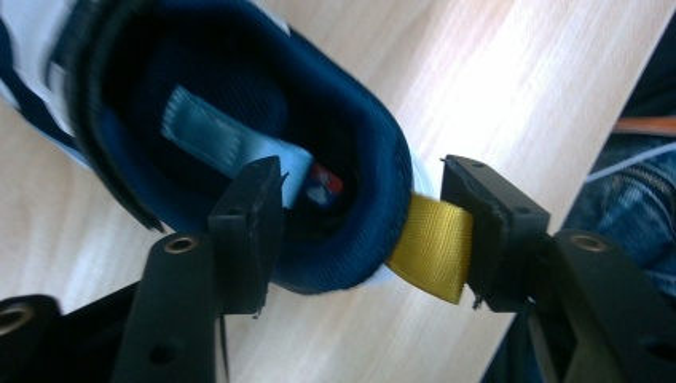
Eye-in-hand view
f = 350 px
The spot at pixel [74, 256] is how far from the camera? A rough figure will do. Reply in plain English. About 7 inches from the camera.
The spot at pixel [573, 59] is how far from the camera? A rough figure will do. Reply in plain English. About 8 inches from the camera.
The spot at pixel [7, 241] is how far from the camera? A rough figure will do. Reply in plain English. About 7 inches from the camera.
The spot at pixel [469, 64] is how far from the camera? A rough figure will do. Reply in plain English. About 7 inches from the camera.
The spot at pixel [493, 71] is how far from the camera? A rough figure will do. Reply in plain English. About 7 inches from the camera.
